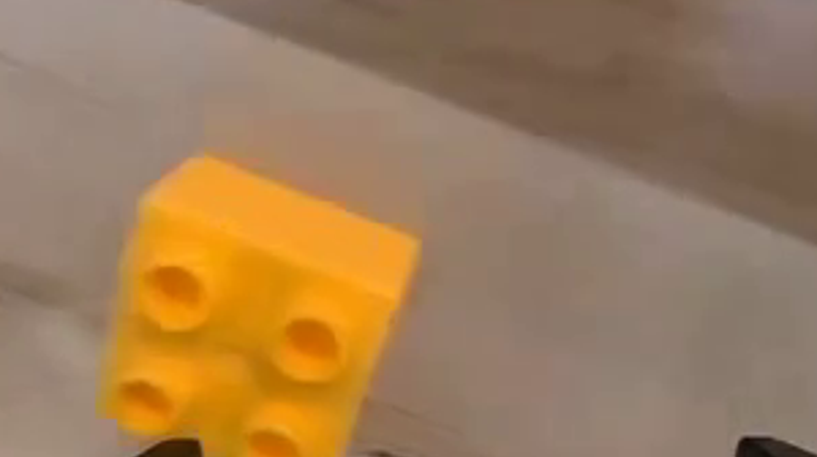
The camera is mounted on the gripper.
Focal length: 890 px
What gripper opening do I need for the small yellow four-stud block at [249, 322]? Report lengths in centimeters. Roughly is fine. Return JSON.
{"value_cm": 3}

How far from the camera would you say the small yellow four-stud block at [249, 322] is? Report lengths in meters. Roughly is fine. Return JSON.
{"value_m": 0.10}

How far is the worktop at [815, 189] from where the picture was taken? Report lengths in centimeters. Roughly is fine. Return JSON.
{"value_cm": 11}

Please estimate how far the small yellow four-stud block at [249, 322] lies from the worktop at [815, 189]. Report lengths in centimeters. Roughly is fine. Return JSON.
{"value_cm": 7}

